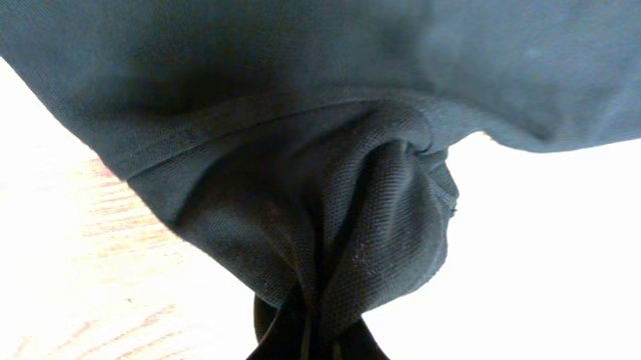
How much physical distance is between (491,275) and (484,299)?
2.2cm

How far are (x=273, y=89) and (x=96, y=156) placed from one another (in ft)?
0.275

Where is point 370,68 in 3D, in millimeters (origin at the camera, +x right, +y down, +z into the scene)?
(21, -50, 143)

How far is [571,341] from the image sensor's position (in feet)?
0.845

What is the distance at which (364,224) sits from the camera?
110mm

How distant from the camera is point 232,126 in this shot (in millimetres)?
142

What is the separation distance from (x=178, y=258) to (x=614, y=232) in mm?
269

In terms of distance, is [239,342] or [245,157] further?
[239,342]

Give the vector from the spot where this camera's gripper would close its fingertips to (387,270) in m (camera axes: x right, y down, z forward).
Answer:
(0.021, -0.006, 0.005)

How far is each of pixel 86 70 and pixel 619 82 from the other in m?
0.241

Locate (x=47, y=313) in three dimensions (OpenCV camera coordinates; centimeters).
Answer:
(-15.0, 7.2, 17.6)

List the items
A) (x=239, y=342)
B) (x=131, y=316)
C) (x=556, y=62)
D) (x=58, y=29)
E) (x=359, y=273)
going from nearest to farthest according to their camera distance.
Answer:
(x=359, y=273)
(x=58, y=29)
(x=556, y=62)
(x=131, y=316)
(x=239, y=342)

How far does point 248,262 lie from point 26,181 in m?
0.105

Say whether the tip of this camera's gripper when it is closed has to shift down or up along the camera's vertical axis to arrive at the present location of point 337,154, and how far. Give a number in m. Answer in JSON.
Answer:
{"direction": "up", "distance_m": 0.045}

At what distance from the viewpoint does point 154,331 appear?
0.192m

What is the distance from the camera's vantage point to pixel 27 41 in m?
0.117

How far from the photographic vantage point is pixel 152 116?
0.135 meters

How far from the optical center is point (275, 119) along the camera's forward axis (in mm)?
144

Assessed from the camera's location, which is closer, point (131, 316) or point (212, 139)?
point (212, 139)

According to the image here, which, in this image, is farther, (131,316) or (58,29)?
(131,316)

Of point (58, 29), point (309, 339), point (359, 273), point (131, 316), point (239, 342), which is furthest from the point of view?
point (239, 342)

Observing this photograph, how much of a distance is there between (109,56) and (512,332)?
0.987ft

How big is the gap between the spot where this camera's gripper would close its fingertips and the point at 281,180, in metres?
0.063

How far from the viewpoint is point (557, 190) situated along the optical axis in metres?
0.187

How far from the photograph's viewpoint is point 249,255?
0.142 m

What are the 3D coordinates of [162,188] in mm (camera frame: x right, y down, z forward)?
(-72, 3, 146)

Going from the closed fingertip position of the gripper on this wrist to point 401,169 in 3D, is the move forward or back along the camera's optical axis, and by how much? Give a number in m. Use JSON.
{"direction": "forward", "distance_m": 0.029}
